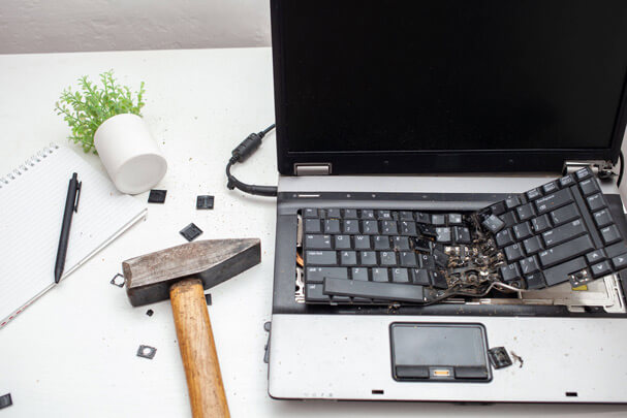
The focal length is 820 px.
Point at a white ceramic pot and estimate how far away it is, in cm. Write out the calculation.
Pixel: (129, 154)
Edges: (110, 118), (149, 189)
Size in pixels = √((149 - 110)² + (189 - 118)²) = 81 px
Actual size ≈ 8.0 cm
Depth = focal length · actual size / size in pixels = 820 · 8.0 / 81 = 81.0 cm
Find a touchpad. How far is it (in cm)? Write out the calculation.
Pixel: (439, 352)
Edges: (392, 349), (487, 355)
Size in pixels = √((487 - 392)² + (355 - 349)²) = 95 px
Actual size ≈ 8.1 cm
Depth = focal length · actual size / size in pixels = 820 · 8.1 / 95 = 69.9 cm
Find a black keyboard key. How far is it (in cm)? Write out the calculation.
Pixel: (374, 290)
Edges: (324, 286), (424, 295)
Size in pixels = √((424 - 324)² + (295 - 286)²) = 100 px
Actual size ≈ 8.6 cm
Depth = focal length · actual size / size in pixels = 820 · 8.6 / 100 = 70.5 cm
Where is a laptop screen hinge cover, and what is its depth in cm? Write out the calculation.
Pixel: (593, 164)
Edges: (564, 165), (613, 168)
Size in pixels = √((613 - 564)² + (168 - 165)²) = 49 px
Actual size ≈ 4.6 cm
Depth = focal length · actual size / size in pixels = 820 · 4.6 / 49 = 77.0 cm
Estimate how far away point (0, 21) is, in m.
1.061
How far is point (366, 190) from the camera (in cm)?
78.4
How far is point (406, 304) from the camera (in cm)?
71.4
